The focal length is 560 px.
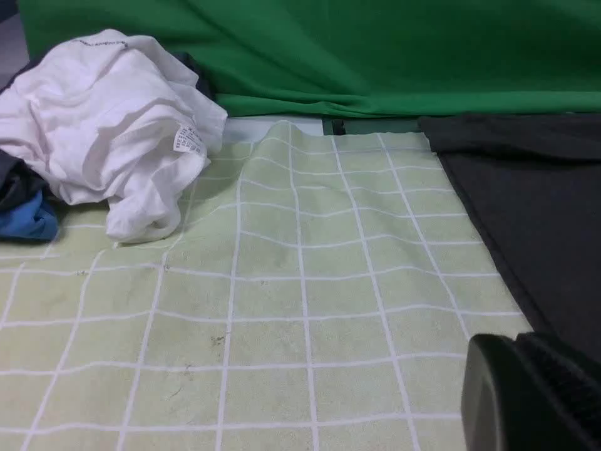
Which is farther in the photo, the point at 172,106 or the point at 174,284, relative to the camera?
the point at 172,106

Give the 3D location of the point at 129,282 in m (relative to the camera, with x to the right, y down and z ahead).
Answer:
(-0.112, 0.037, 0.370)

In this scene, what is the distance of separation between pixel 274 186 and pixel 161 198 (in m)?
0.101

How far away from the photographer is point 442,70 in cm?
61.6

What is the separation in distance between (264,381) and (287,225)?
0.151 meters

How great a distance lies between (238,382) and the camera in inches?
12.05

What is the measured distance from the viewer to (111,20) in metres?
0.581

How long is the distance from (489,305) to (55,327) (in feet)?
0.884

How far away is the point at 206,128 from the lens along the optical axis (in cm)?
49.8

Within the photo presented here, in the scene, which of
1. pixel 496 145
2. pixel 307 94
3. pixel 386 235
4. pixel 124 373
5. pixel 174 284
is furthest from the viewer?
pixel 307 94

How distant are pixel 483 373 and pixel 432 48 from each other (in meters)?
0.552

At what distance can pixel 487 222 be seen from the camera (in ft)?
1.444

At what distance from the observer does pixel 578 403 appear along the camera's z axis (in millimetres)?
92

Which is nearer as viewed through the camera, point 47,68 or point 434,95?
point 47,68

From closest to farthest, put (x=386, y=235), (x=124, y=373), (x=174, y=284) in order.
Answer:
(x=124, y=373), (x=174, y=284), (x=386, y=235)

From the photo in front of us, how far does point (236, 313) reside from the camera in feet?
1.152

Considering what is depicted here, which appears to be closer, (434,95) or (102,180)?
(102,180)

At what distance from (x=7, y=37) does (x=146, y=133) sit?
637mm

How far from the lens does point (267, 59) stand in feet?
1.984

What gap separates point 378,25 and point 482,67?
0.405 ft

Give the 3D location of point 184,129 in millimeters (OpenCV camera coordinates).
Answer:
(-89, -74, 435)

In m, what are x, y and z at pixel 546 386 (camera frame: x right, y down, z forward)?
(0.042, 0.027, 0.096)

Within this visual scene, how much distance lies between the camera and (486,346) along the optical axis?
108mm
